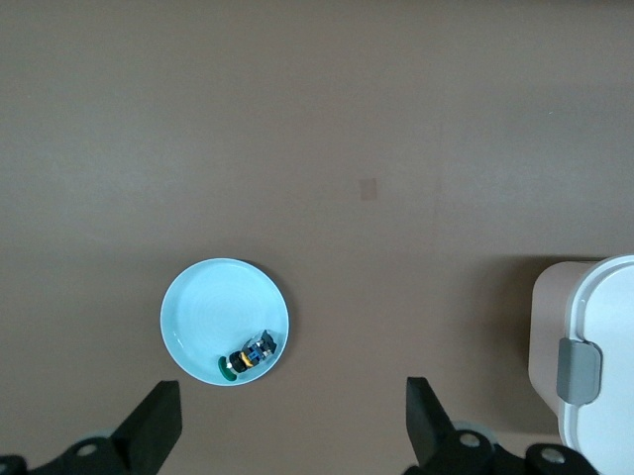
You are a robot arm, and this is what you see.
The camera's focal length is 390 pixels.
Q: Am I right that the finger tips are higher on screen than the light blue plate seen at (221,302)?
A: no
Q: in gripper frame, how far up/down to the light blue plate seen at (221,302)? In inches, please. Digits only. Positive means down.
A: 2.3
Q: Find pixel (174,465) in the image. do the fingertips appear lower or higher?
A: higher
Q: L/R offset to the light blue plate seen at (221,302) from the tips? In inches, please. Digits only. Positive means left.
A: 5.2
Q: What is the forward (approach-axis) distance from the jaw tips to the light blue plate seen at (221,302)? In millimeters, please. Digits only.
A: 387
